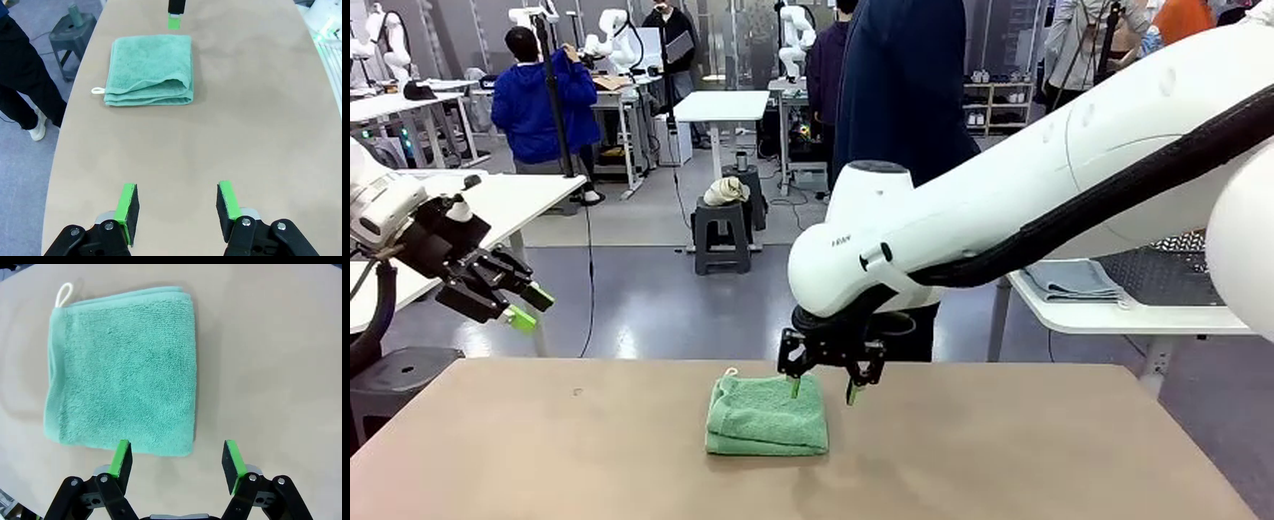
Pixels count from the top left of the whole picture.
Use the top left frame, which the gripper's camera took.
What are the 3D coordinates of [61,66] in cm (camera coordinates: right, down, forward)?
(-77.0, -43.7, 142.2)

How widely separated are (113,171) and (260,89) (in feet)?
1.092

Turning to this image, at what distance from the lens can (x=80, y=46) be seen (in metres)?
1.219

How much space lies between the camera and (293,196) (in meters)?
0.348

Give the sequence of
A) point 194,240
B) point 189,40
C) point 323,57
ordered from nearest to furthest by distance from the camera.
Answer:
point 194,240 < point 189,40 < point 323,57

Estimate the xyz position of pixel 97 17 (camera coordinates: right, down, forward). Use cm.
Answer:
(-68.9, -103.2, 186.4)

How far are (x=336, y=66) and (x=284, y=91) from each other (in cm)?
45.8

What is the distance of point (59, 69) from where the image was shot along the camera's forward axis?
162.5 cm

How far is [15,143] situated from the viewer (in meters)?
1.361

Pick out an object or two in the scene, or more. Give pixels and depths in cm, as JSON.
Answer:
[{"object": "dark stool", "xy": [72, 32], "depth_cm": 119.0}, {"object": "towel", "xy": [150, 68], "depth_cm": 44.9}]

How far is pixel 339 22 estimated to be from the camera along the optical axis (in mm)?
647

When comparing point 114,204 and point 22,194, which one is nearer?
point 114,204

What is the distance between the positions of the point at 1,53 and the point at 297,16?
3.487ft

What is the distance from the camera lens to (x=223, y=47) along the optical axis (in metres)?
0.494

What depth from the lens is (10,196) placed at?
119.9 centimetres

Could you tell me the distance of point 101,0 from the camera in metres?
1.141

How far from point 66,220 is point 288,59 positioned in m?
0.585

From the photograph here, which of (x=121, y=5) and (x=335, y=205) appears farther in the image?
(x=121, y=5)
